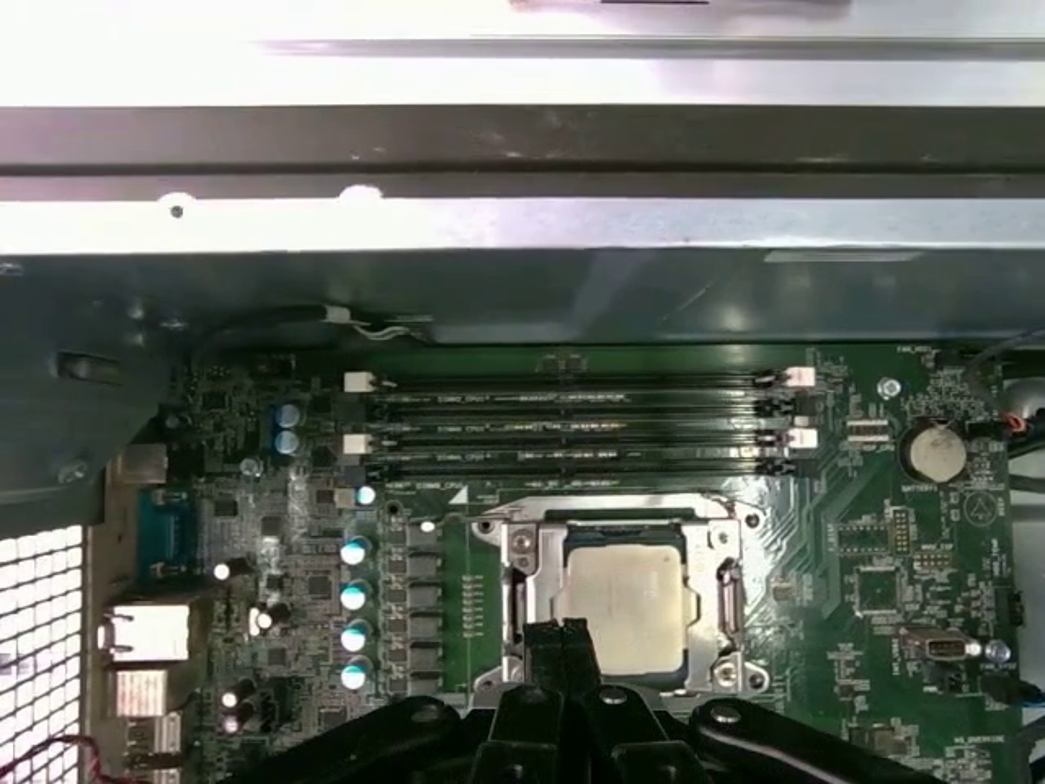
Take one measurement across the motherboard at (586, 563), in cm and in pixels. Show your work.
Physical span ≈ 29.0 cm
Opposite edges: (195, 563), (1011, 563)
Span in pixels = 1011 - 195 = 816 px
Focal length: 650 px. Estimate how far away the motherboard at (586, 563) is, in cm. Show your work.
Depth = focal length × physical span / span in pixels = 650 × 29.0 / 816 = 23.1 cm
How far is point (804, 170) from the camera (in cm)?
8.2
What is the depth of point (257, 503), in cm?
22.5
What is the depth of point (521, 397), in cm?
22.8
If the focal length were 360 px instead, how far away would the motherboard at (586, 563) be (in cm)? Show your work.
Depth = focal length × physical span / span in pixels = 360 × 29.0 / 816 = 12.8 cm
